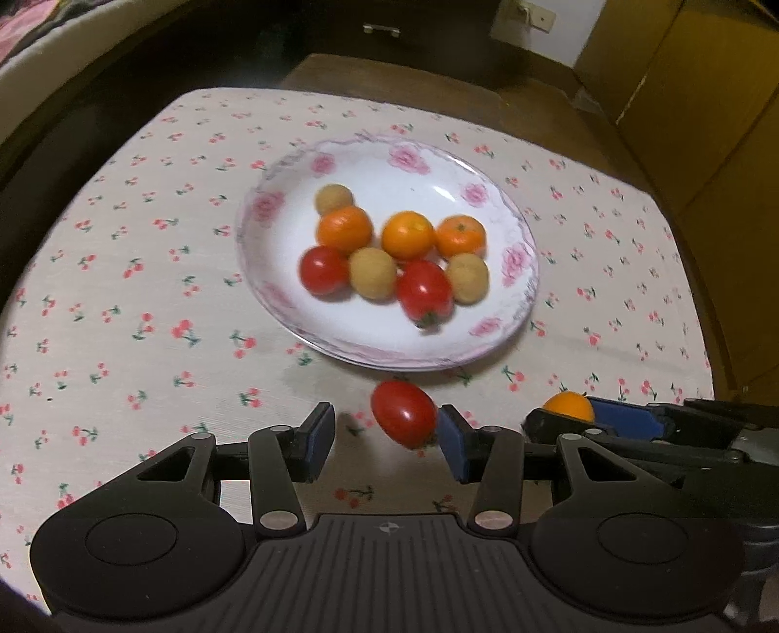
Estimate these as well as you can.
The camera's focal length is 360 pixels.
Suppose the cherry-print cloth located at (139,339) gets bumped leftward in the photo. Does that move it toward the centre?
No
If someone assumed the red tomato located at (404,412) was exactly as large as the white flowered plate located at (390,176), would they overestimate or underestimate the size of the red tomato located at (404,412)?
Overestimate
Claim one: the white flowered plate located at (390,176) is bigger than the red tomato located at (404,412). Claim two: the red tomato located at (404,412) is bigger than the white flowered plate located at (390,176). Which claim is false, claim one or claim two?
Claim two
